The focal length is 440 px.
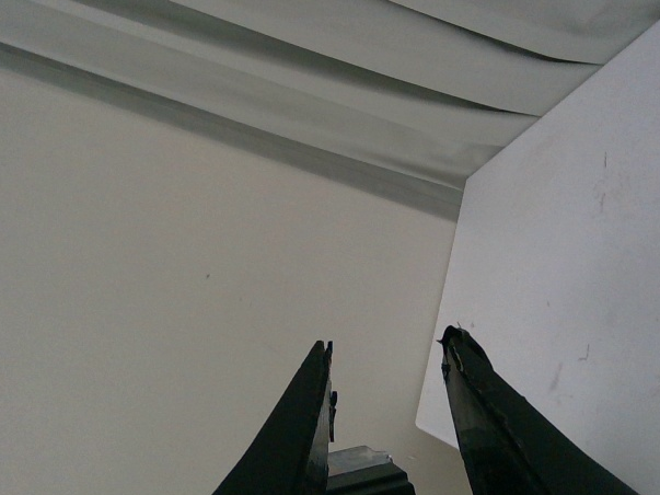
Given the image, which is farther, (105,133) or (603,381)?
(105,133)

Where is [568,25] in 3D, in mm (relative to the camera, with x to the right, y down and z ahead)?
(256, -238, 463)

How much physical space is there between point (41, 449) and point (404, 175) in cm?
77.5

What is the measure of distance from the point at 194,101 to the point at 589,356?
27.02 inches

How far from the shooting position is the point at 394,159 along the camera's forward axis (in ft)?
2.665

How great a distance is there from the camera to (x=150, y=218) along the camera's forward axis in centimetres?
76.0

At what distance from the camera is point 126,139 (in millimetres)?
768

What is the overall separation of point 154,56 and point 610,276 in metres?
0.652

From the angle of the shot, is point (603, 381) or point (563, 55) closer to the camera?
point (603, 381)

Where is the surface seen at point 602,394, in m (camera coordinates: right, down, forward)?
(0.239, 0.129, 0.375)

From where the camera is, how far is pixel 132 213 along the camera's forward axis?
75.7 cm

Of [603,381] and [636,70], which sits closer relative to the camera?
[603,381]

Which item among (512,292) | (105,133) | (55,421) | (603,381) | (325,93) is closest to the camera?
(603,381)

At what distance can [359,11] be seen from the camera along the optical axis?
483 millimetres

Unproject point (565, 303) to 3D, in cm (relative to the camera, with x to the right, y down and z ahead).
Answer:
(25.3, 6.1, 46.3)

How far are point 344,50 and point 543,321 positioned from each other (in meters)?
0.403

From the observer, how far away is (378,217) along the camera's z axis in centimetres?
82.8

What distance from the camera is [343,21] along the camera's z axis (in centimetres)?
50.1

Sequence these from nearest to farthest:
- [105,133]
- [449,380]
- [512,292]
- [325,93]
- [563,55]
1. [449,380]
2. [563,55]
3. [512,292]
4. [325,93]
5. [105,133]

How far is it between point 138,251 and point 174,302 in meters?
0.109

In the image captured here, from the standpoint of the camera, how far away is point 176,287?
75.3cm

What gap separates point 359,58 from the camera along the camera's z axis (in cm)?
55.2

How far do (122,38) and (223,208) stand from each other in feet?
0.982
